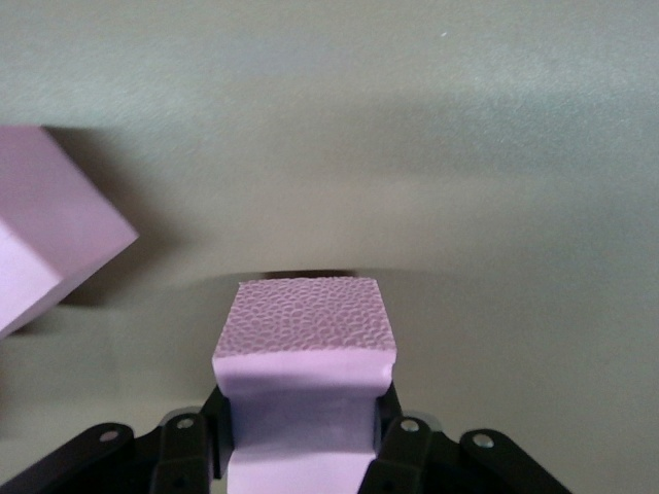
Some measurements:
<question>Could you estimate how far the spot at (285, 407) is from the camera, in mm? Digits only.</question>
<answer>133</answer>
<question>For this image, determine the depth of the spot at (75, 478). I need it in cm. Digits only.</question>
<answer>9.1</answer>
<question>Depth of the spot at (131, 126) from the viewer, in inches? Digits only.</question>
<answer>6.9</answer>
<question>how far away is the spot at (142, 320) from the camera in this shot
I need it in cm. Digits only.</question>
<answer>20.3</answer>
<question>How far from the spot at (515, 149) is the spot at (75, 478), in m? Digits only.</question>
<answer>0.196</answer>
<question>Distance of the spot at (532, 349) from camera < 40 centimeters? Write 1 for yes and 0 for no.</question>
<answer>1</answer>
